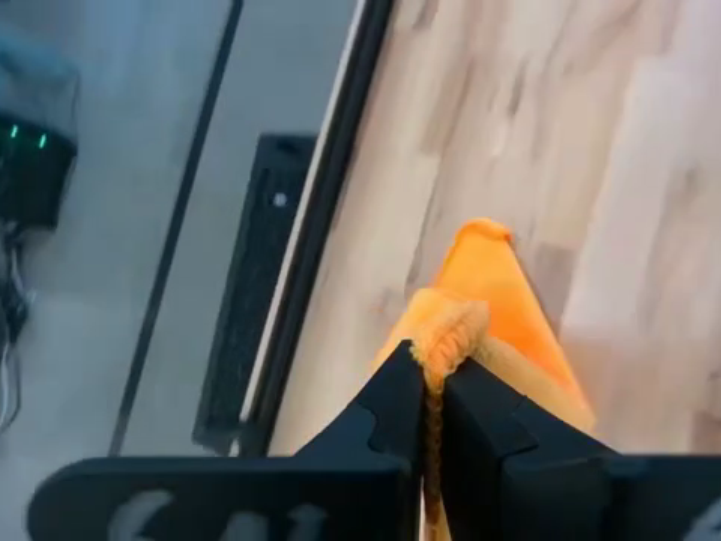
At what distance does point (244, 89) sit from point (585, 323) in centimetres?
177.8

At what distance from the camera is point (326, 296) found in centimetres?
45.8

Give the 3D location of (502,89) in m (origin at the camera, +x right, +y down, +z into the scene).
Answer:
(0.117, -0.149, 0.397)

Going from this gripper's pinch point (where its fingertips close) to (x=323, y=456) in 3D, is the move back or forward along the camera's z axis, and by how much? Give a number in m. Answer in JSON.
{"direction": "back", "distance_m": 0.053}

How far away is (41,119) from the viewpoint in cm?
253.5

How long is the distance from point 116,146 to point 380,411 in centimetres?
252.4

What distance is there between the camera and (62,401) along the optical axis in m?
2.215

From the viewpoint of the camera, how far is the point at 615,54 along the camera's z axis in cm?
35.3

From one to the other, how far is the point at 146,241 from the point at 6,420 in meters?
1.277

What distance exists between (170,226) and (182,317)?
0.382 metres

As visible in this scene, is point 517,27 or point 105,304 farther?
point 105,304

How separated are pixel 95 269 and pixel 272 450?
2.075m

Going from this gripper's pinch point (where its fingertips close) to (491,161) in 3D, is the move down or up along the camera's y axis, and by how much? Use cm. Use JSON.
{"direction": "up", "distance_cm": 10.9}

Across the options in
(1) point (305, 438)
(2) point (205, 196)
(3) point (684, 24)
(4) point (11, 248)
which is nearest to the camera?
(3) point (684, 24)

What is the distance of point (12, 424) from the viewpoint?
240.9 centimetres

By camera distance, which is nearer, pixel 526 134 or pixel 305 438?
pixel 526 134

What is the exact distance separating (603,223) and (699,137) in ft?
0.265

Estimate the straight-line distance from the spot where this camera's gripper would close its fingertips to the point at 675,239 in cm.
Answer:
28.8

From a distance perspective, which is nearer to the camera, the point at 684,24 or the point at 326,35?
the point at 684,24

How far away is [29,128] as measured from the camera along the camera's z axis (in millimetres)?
2254

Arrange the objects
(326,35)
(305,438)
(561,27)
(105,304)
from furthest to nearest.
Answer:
(105,304) → (326,35) → (305,438) → (561,27)

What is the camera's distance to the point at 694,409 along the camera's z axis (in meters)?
0.296

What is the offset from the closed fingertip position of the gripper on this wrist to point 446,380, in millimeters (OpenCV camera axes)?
(1, -1, -26)

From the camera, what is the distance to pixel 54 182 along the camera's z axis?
2.371 meters

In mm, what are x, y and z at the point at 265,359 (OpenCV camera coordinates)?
(-90, 85, 465)

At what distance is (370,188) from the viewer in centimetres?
45.1

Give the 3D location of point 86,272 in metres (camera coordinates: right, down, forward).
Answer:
(-1.250, 0.011, 2.245)
